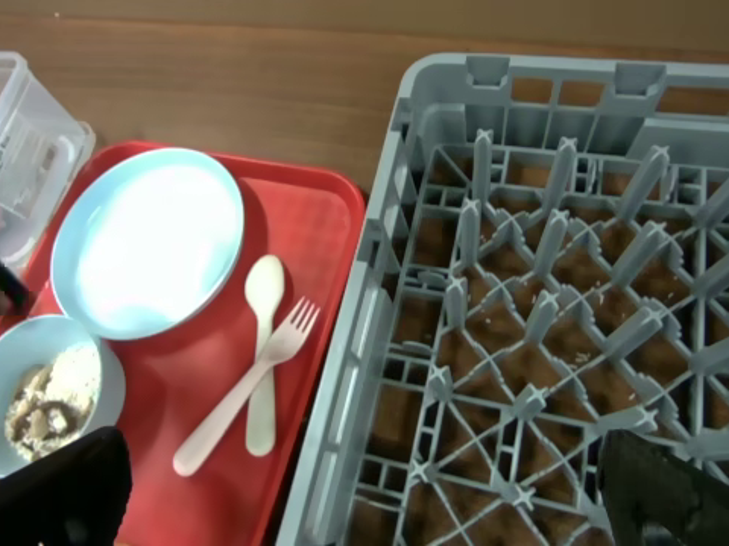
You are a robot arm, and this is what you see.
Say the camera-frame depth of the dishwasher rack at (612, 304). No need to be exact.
34 cm
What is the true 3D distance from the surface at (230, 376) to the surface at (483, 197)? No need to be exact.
24 cm
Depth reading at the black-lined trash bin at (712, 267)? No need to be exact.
not in frame
